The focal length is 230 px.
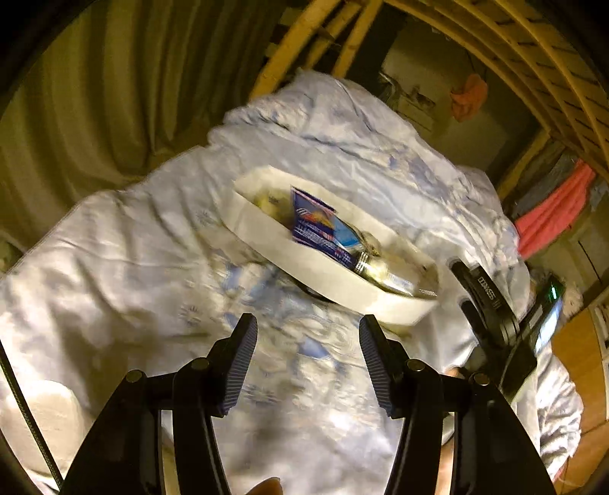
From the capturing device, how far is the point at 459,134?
1.66 m

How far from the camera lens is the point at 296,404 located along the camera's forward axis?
19.3 cm

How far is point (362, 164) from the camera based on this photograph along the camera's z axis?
0.51 meters

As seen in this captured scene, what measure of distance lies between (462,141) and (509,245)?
5.853 feet

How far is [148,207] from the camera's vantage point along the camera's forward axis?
0.25m

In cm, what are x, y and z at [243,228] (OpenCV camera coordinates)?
(-8.1, -3.9, 27.7)

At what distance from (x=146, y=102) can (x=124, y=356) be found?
1.11m

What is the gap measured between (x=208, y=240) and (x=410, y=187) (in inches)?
17.40

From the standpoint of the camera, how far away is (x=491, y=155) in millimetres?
1673

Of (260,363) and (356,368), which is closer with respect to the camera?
(260,363)

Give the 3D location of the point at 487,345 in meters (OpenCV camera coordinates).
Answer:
(0.164, 0.079, 0.160)

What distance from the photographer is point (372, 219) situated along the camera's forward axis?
35.1 cm

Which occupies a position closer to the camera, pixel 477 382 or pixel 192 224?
pixel 477 382

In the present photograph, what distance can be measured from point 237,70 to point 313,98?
129.8cm

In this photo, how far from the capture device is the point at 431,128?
1.47 m

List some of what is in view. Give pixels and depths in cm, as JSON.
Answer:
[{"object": "blue packet", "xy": [316, 225], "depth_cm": 26.4}, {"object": "blue-flowered bedcover", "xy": [126, 274], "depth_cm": 17.9}, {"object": "floral bedcover", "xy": [152, 267], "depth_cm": 20.8}, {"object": "white tray", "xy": [305, 263], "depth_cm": 26.7}]

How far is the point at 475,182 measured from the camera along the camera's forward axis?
27.08 inches

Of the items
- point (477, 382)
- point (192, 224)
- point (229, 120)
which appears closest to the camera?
point (477, 382)
